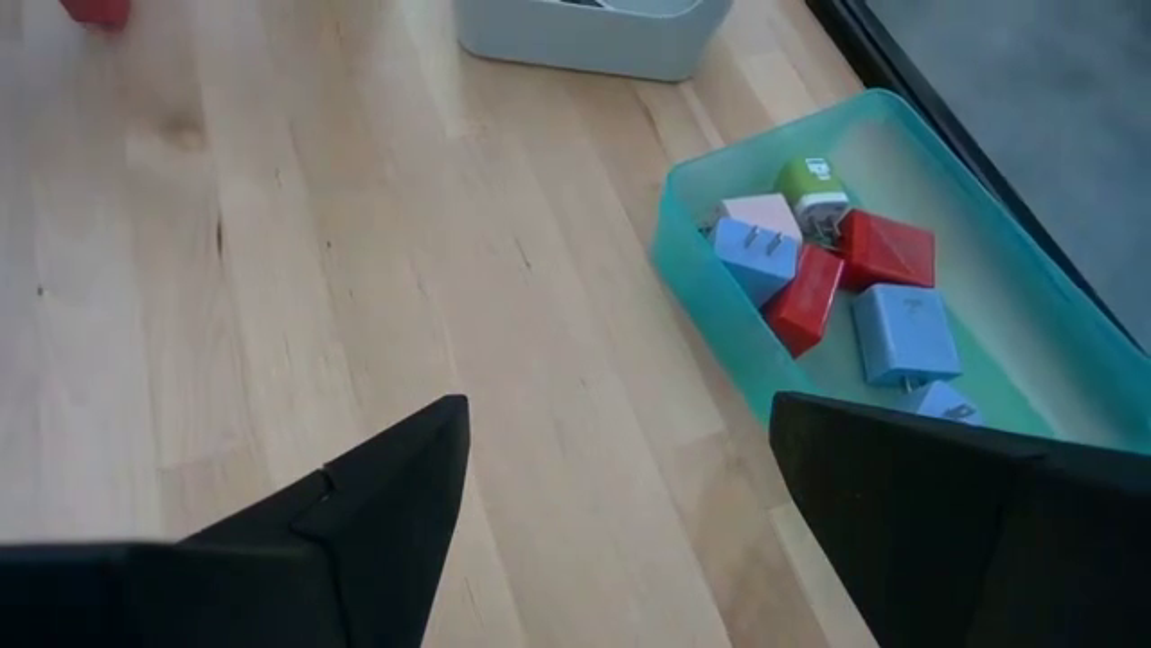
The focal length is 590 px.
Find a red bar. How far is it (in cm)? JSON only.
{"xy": [797, 312], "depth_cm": 31.2}
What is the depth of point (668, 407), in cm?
32.9
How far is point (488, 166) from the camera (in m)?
0.38
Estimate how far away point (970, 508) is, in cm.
6.2
